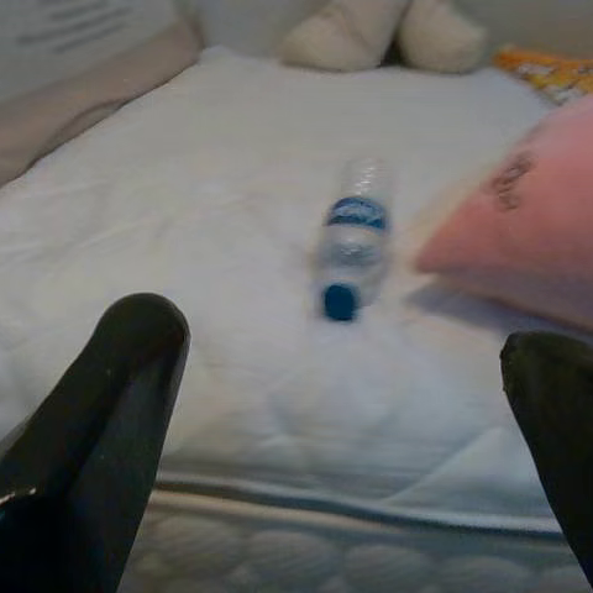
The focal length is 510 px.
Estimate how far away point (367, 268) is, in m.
0.42
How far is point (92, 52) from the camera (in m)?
0.84
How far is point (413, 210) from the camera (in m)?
0.55
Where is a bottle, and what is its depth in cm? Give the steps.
Location: (351, 236)
Edges: (319, 238), (388, 243)
Apparent size = √((388 - 319)² + (243 - 238)²) = 69 px
Physical size ≈ 5.8 cm
Distance from the camera = focal length · physical size / apparent size = 510 · 5.8 / 69 = 42.9 cm
